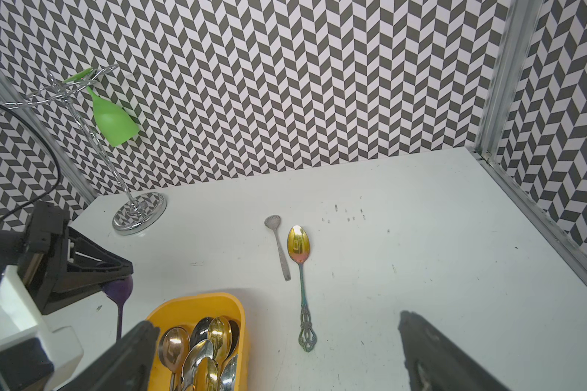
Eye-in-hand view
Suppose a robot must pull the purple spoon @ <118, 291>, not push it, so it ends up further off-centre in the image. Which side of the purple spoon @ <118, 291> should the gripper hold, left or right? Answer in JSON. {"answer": "left"}
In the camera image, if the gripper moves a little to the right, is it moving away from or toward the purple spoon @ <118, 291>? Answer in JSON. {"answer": "away from"}
